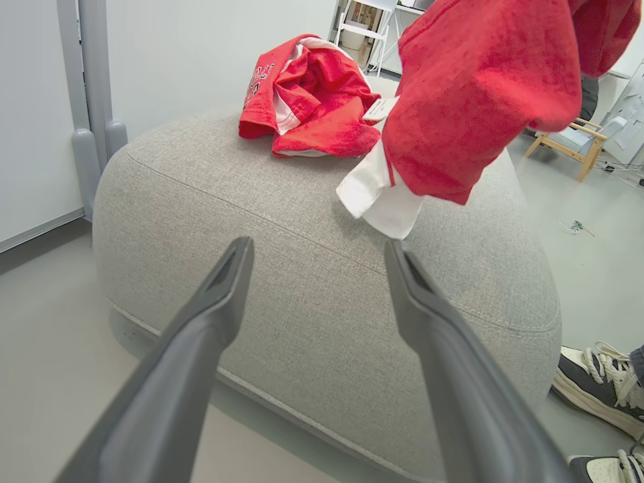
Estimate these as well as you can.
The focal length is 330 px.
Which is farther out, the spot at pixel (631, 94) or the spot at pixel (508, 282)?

the spot at pixel (631, 94)

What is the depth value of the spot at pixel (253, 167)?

35.0 cm

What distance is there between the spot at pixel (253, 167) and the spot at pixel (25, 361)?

44.4 cm

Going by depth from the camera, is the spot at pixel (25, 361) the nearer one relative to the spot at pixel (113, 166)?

no

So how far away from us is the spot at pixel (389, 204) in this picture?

29.4 cm

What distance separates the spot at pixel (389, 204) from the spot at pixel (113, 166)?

31.2 cm

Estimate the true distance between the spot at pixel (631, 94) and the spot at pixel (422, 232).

404.6 cm

